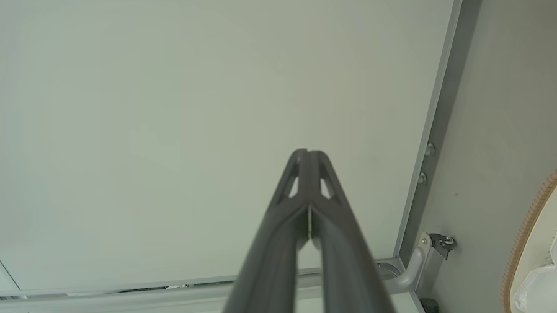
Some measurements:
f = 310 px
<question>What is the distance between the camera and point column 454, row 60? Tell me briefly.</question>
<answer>Roughly 642 mm.</answer>
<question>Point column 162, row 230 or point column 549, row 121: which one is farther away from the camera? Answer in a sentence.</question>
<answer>Point column 162, row 230 is further.</answer>
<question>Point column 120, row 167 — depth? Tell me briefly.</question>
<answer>736 mm.</answer>
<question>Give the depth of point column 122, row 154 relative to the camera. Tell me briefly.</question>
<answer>Around 723 mm.</answer>
